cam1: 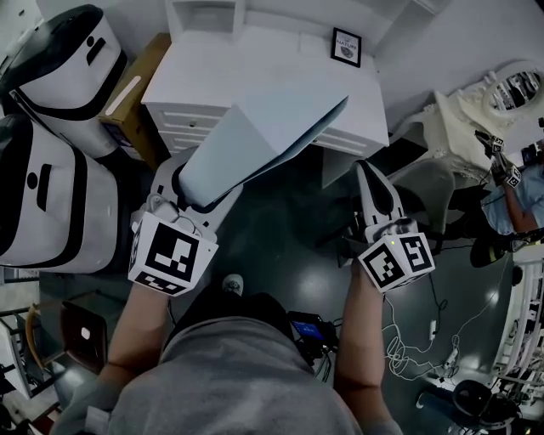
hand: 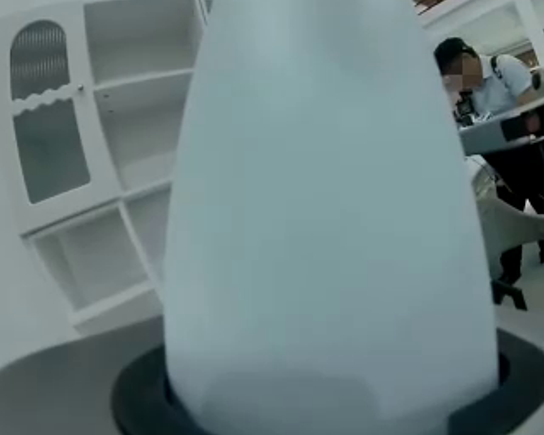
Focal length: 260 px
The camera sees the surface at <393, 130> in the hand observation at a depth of 0.06 meters.
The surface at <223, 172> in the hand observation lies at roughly 0.07 meters from the camera.
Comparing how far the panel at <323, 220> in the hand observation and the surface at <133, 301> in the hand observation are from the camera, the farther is the surface at <133, 301> in the hand observation.
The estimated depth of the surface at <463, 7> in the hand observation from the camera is 2.20 meters.
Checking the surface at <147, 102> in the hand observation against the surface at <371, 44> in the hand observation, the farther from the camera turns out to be the surface at <147, 102> in the hand observation.
